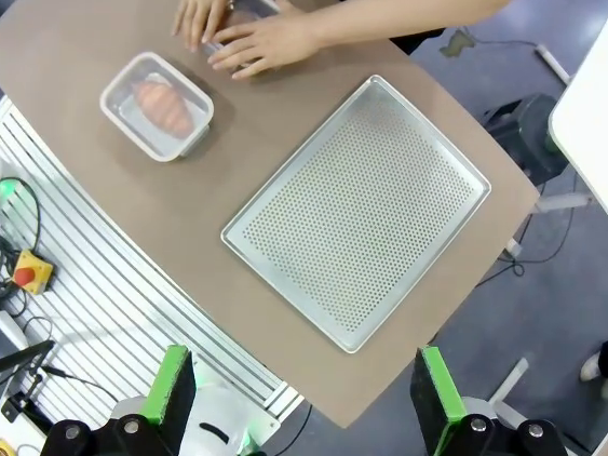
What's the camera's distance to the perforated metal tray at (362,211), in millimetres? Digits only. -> 666
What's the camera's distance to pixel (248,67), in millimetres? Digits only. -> 598
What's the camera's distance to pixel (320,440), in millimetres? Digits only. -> 1512
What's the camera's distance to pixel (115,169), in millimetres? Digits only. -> 644
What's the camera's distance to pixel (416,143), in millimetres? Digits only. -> 679
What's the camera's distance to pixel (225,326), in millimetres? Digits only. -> 643
